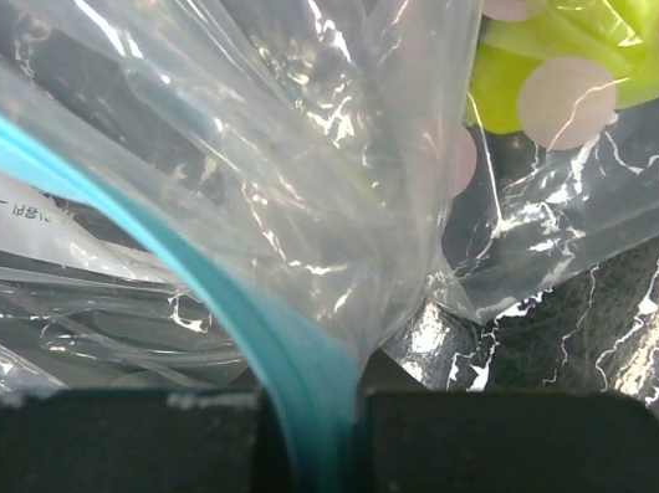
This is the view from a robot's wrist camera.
Looking at this photo, what's the depth of the surface at (167, 429) in mm? Leave out the unit. 33
The surface at (323, 179) — depth in mm? Leave out the unit. 188
Depth-wise, the surface at (447, 114) or the surface at (78, 344): which comes first? surface at (447, 114)
What is the true 3D distance from the surface at (98, 90) to the surface at (323, 179) in mm? Leave out the unit. 105
